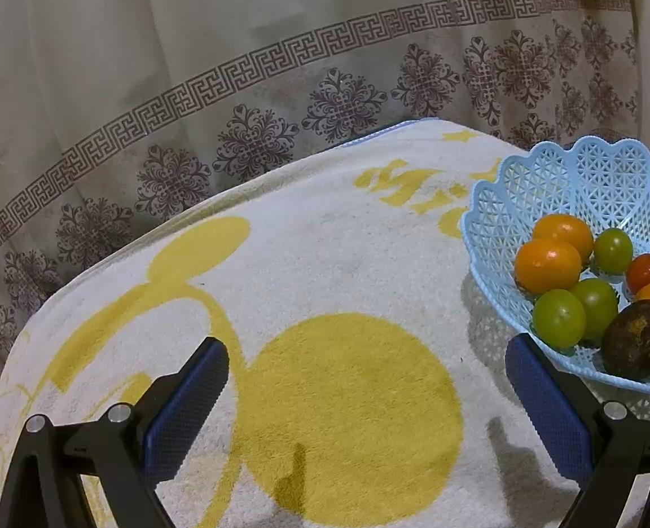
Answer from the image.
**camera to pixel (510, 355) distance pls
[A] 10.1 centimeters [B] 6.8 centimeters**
A

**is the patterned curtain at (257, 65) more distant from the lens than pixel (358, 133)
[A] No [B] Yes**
A

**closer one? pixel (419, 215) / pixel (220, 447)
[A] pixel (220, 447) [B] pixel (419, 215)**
A

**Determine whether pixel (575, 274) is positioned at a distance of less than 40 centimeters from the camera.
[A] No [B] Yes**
B

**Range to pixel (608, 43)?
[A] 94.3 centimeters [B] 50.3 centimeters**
B

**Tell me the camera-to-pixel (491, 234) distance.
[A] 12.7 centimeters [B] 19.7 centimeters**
B

